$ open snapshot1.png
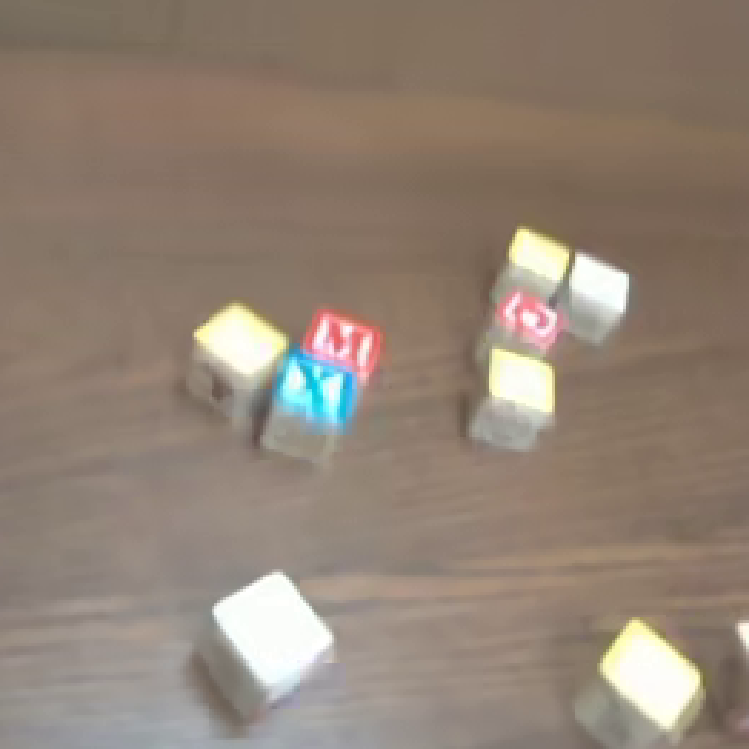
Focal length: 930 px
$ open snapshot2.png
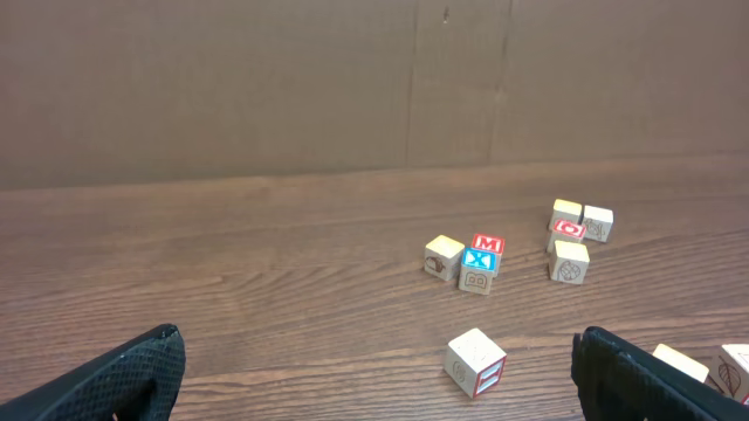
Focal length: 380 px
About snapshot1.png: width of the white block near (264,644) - 1.6 inches
